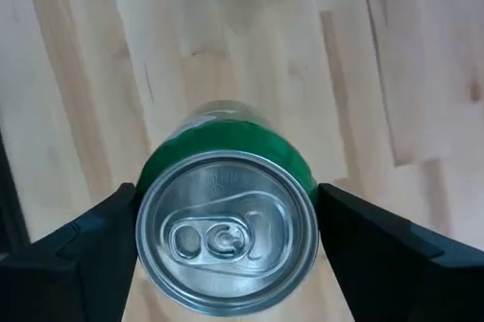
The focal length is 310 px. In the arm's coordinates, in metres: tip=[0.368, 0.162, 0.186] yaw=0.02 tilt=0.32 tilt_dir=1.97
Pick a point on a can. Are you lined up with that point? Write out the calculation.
Can: at (227, 226)
Where the gripper would land: (238, 201)
Offset right in the image ~ -0.003 m
Offset up in the image ~ -0.003 m
Image right, in the arm's axes = (cos(yaw), sin(yaw)) = (cos(0.02), sin(0.02)) = (1.000, 0.020)
Image up, in the arm's axes = (-sin(yaw), cos(yaw)) = (-0.020, 1.000)
Move = offset right * image right + offset up * image up = -0.003 * (1.000, 0.020) + (-0.003) * (-0.020, 1.000) = (-0.003, -0.003) m
New position = tip + move = (0.368, 0.162) + (-0.003, -0.003) = (0.365, 0.159) m
Length of the move = sqrt((-0.003)**2 + (-0.003)**2) = 0.004 m
Lined up (within 0.02 m)? 0.004 < 0.02, so yes
